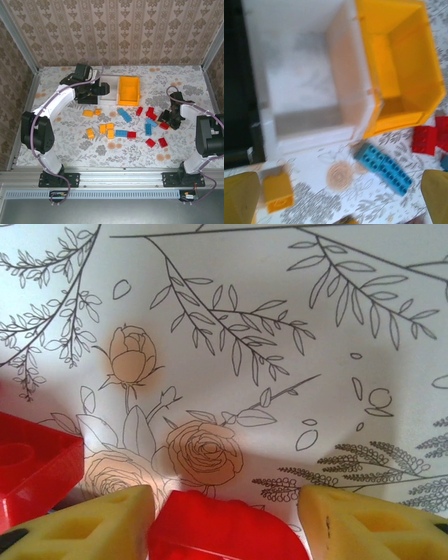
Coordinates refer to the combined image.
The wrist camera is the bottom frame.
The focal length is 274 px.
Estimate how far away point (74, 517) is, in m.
0.070
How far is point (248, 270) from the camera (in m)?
0.069
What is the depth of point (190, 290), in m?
0.074
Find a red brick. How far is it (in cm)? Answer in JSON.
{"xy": [224, 535], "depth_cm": 7.8}
